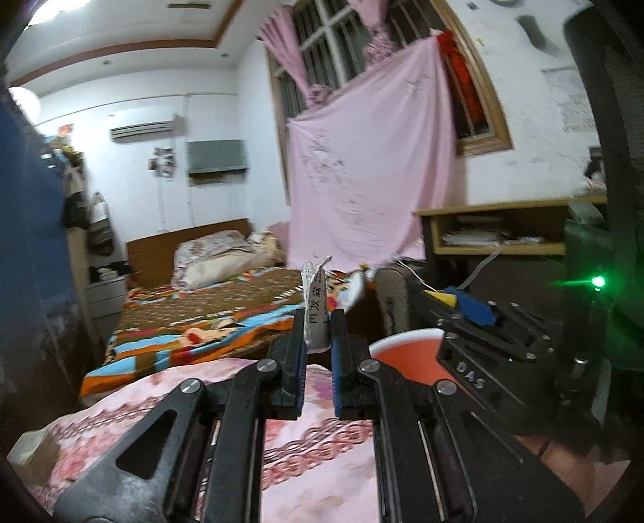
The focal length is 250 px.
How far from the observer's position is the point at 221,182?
2.554 meters

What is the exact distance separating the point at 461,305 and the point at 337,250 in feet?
4.807

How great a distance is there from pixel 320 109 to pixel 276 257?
134.7 cm

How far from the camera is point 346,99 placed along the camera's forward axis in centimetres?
131.9

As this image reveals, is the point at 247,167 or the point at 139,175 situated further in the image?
the point at 247,167

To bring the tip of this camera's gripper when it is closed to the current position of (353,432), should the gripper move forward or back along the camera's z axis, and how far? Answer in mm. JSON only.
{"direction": "forward", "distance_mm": 60}

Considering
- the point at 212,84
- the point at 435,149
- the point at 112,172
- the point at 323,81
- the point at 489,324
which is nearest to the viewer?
the point at 489,324

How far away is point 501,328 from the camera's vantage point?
0.478 feet

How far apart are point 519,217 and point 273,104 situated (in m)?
2.087

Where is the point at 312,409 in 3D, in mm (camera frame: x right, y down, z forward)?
(-6, 174, 245)

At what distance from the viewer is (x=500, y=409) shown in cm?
7.1

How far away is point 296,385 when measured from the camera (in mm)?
76

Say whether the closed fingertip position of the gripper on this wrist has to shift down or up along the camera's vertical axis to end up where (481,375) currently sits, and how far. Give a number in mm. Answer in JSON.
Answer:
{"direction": "down", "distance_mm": 24}

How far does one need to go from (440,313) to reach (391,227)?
1.185m

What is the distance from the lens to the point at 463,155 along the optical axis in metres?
0.881

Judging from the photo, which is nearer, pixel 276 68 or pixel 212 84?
pixel 276 68

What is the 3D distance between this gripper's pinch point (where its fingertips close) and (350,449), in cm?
14.5

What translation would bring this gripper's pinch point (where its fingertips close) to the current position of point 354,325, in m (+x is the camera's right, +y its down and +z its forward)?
(0.138, 0.223, 0.769)

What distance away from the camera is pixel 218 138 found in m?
2.503

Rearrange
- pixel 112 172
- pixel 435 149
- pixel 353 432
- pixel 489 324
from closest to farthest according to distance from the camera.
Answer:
pixel 489 324
pixel 353 432
pixel 435 149
pixel 112 172

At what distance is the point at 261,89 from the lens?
6.824 feet

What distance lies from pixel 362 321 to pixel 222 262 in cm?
144.8

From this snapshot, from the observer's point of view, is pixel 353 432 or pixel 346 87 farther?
pixel 346 87

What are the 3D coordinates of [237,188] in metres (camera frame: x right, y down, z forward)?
(-0.919, -0.787, 2.667)

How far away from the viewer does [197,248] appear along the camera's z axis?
6.671ft

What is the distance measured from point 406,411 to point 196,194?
2.781 metres

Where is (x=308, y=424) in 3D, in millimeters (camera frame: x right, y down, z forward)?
(-9, 177, 219)
